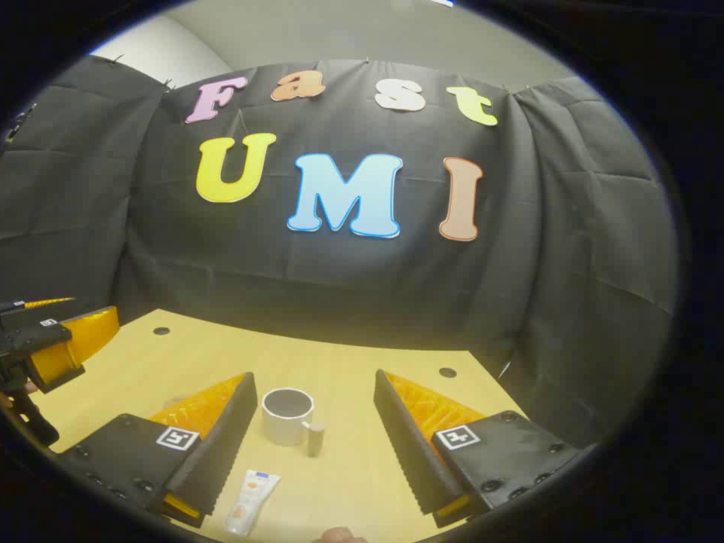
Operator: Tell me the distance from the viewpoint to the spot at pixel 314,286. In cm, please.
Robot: 74.9 cm
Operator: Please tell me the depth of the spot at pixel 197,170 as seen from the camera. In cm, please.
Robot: 71.0 cm
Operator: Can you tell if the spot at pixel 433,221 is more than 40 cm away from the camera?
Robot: Yes
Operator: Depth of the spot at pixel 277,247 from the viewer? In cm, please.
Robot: 74.1 cm
